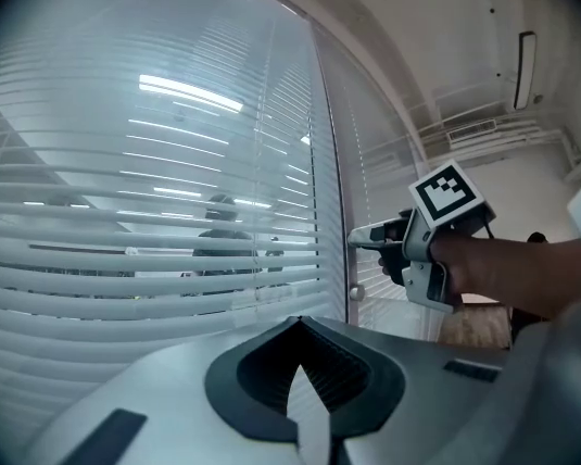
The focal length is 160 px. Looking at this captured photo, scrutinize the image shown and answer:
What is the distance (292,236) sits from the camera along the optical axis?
0.225m

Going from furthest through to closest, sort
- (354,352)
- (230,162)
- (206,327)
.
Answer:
(230,162) > (206,327) > (354,352)

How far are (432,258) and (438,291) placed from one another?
0.039m

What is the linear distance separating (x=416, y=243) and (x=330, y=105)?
0.372 metres

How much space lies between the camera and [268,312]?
0.608 feet

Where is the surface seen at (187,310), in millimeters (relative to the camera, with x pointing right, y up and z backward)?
(-101, -74, -135)

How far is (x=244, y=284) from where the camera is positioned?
17.6 centimetres

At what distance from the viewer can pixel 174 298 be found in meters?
0.130

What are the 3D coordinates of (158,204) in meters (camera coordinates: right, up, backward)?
(-0.128, 0.028, -0.135)

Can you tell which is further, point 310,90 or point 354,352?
point 310,90

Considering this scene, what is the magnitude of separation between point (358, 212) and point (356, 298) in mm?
204

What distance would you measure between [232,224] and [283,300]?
0.114m

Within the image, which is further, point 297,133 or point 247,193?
point 297,133

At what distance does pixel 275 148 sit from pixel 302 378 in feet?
1.133

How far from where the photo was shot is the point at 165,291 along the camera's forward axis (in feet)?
0.415

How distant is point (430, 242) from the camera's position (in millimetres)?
135

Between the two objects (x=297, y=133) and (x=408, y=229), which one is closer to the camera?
(x=408, y=229)

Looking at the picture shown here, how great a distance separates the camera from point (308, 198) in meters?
0.254

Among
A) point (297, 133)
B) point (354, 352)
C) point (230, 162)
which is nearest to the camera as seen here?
point (354, 352)

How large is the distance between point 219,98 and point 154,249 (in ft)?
0.693

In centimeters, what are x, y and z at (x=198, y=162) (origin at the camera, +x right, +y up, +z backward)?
(-10.2, 7.8, -16.3)

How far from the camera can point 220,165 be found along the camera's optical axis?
17.9 cm

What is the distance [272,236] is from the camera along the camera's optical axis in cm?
20.6
